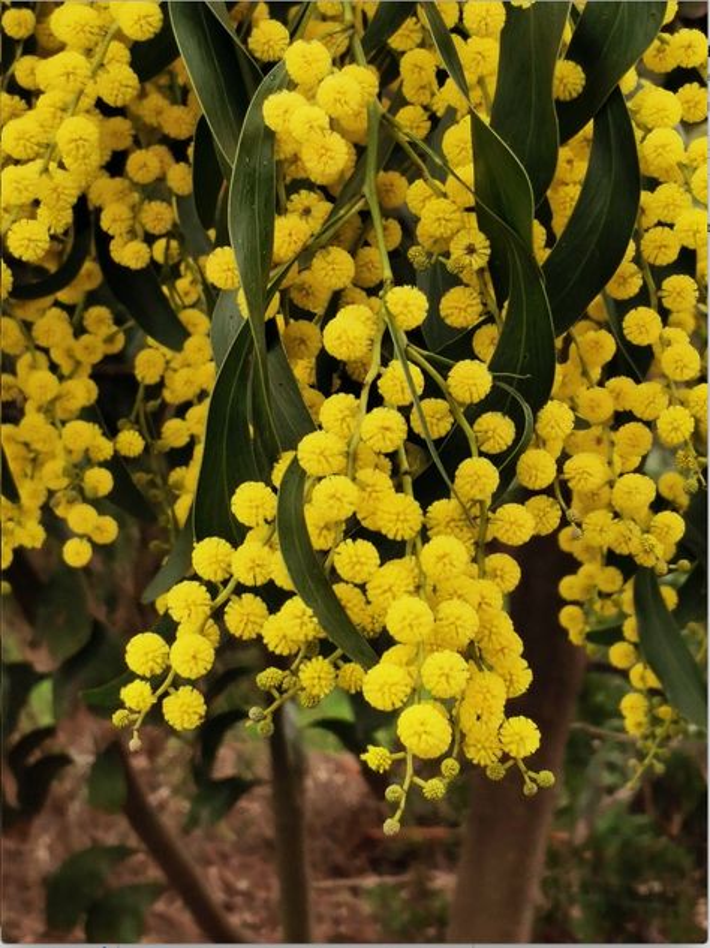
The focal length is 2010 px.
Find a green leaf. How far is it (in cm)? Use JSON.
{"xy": [253, 204], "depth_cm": 40.3}
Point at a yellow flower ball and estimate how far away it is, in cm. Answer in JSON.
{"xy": [424, 731], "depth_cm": 35.8}
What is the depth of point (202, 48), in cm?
42.9
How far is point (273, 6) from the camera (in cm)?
49.7
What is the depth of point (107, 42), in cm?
45.7
